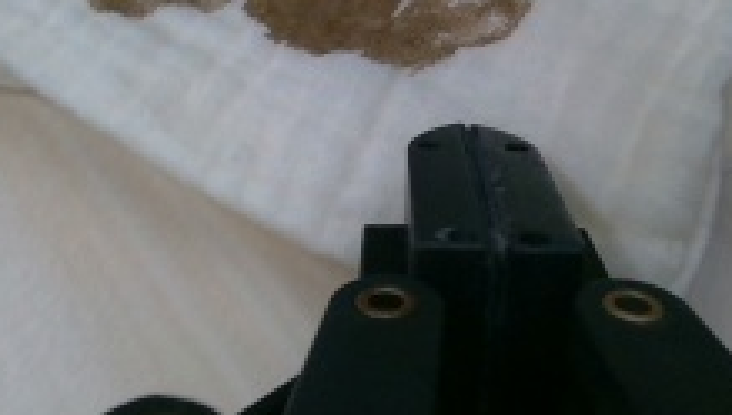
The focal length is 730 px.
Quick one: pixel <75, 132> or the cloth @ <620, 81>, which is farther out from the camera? pixel <75, 132>
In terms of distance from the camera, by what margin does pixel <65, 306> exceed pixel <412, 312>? 0.055 m
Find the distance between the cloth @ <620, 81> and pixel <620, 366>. 0.050 m
